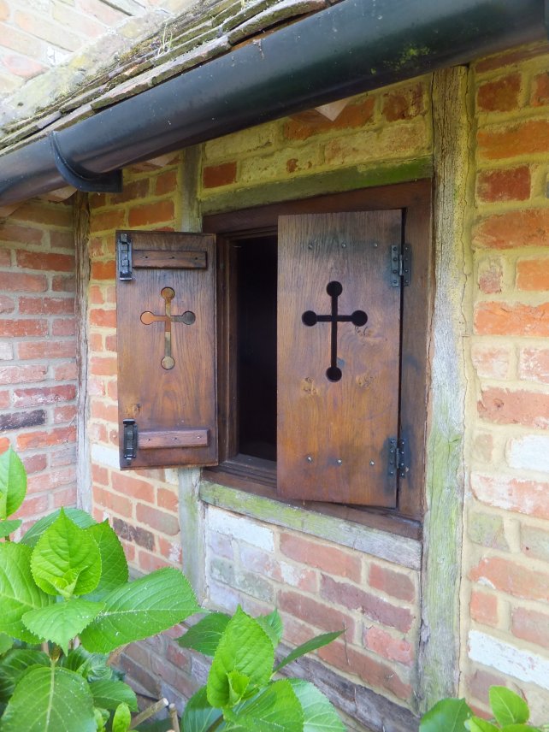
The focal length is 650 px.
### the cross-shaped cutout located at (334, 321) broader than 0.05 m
Yes.

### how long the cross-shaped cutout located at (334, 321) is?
~0.179 m.

